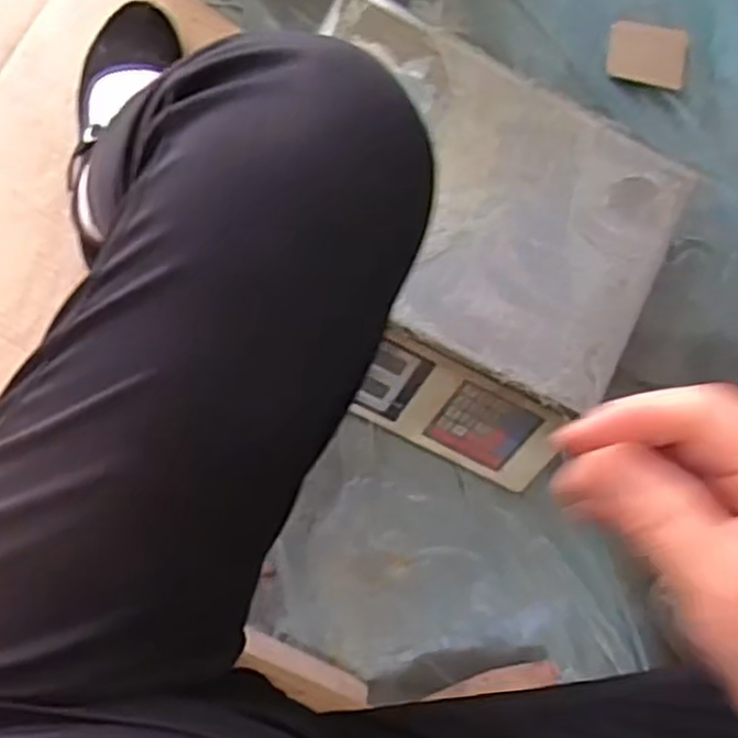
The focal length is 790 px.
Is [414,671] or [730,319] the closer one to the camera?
[414,671]

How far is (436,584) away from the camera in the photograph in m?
0.70

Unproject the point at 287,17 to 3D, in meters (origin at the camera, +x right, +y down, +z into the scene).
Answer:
(-0.079, -0.342, 0.773)

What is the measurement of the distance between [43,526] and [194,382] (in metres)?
0.08

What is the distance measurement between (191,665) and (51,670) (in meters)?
0.08

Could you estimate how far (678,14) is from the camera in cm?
78.5

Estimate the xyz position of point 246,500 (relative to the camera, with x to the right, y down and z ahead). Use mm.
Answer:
(-58, 63, 373)

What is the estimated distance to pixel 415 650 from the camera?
69.8 centimetres

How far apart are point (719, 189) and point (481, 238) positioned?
0.29 meters

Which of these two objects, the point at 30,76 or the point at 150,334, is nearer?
the point at 150,334

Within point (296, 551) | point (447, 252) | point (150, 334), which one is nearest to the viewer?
point (150, 334)

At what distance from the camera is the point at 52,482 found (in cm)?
29.1

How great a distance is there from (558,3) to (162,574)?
0.65m

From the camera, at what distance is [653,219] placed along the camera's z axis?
663 mm

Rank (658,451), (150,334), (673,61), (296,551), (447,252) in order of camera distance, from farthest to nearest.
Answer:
(673,61), (296,551), (447,252), (150,334), (658,451)

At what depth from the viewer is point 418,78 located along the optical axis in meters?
0.63

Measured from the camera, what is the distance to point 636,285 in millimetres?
659

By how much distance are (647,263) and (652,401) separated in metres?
0.45

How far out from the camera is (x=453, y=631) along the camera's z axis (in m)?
0.70

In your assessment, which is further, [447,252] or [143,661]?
[447,252]

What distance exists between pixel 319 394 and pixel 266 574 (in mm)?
385

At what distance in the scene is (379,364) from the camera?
2.164 feet

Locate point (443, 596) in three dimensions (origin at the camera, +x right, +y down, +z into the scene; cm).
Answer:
(6.6, 20.3, 70.4)
